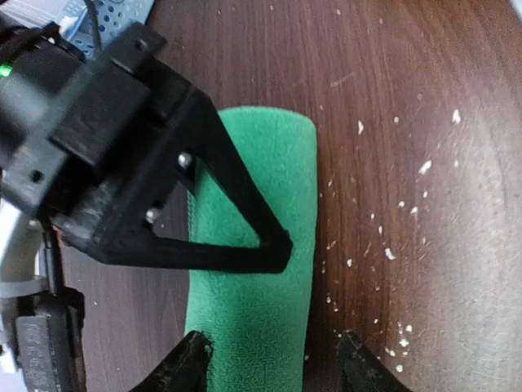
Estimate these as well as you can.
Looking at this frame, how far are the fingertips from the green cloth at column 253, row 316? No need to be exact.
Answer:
About 2 centimetres
